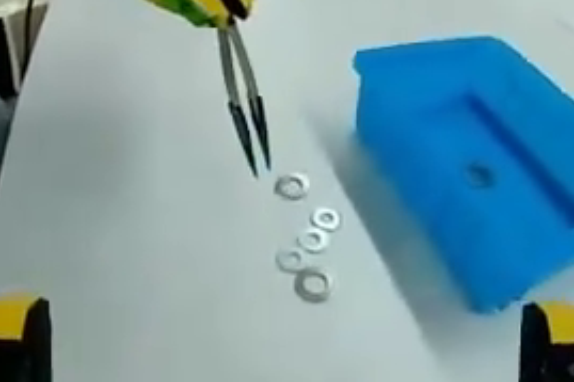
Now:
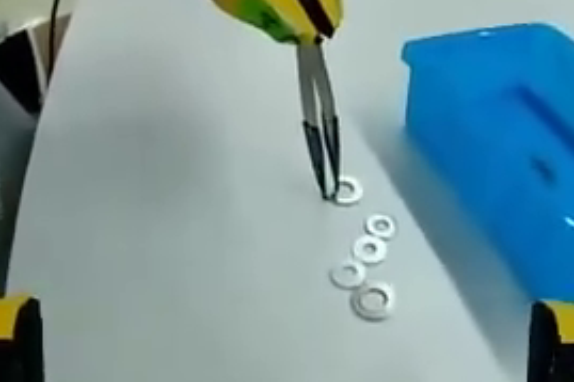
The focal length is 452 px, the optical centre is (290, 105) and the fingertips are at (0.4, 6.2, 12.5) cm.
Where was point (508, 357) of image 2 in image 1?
[440, 341]
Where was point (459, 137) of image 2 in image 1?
[406, 142]
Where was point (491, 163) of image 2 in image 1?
[435, 166]
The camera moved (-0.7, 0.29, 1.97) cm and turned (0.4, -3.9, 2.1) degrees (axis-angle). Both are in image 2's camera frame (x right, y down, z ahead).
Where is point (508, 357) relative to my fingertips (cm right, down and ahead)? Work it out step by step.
Same point in image 1: (440, 341)
Lens distortion: too large to triangulate
Estimated depth ≈ 14.7 cm
Right of the camera ≈ 8.9 cm
Down from the camera ≈ 10.2 cm
From the fingertips = (right, down, depth) - fingertips = (8.9, 10.2, 14.7) - (0.4, 6.2, 12.5) = (8.5, 4.0, 2.2) cm
If I closed now, would that point be between the fingertips? no
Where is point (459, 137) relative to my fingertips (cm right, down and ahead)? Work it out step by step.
Same point in image 1: (406, 142)
Lens distortion: too large to triangulate
Estimated depth ≈ 21.2 cm
Right of the camera ≈ 8.4 cm
Down from the camera ≈ 1.6 cm
From the fingertips = (right, down, depth) - fingertips = (8.4, 1.6, 21.2) - (0.4, 6.2, 12.5) = (8.0, -4.6, 8.7) cm
If I closed now, would that point be between the fingertips? no
